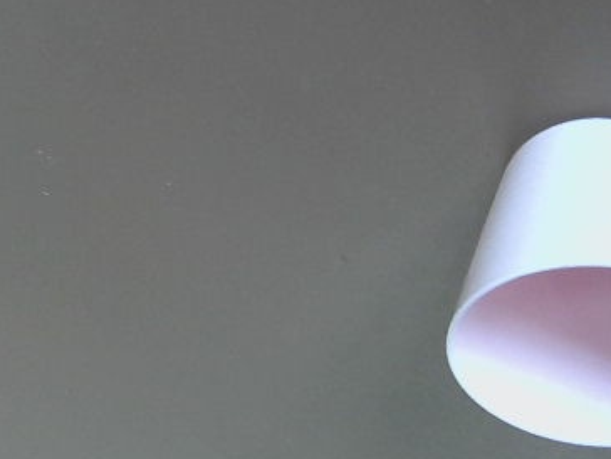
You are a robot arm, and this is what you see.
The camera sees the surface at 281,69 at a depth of 28.0 cm.
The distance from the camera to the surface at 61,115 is 32.1 cm.
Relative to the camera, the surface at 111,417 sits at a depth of 47.9 cm.
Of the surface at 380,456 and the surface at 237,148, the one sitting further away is the surface at 380,456.
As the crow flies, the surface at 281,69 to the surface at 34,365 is 27.7 cm.
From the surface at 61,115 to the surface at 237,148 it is 7.8 cm.
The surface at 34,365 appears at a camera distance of 46.2 cm.
